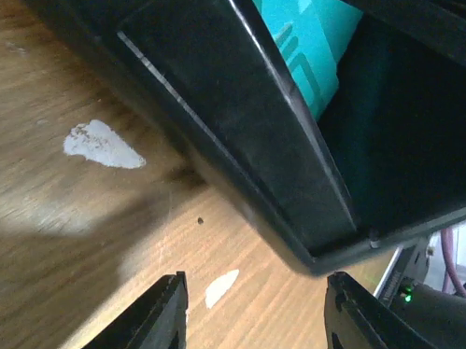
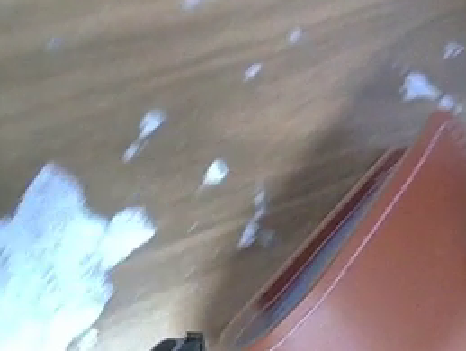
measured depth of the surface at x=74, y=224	14 cm
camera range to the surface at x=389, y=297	16 cm
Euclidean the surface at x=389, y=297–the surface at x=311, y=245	2 cm
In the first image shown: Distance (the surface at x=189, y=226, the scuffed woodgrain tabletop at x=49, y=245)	4 cm
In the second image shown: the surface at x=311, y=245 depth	17 cm
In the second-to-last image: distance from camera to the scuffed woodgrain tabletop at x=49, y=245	9 cm
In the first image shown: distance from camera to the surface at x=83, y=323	10 cm
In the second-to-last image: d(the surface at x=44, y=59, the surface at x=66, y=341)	7 cm
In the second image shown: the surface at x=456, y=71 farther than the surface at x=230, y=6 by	4 cm
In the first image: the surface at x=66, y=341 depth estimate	9 cm
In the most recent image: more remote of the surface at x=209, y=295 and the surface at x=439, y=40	the surface at x=439, y=40
